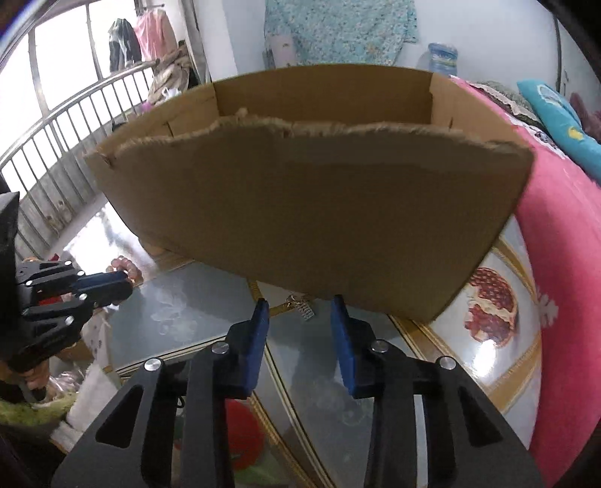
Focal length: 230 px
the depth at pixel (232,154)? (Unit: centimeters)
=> ~7.6 centimeters
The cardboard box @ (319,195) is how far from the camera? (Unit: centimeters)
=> ~7.8 centimeters
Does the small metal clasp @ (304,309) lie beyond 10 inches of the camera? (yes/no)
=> no
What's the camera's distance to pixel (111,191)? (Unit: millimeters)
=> ~146 millimeters
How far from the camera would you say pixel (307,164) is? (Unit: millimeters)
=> ~69 millimeters
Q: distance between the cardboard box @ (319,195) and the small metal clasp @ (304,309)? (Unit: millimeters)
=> ~82 millimeters
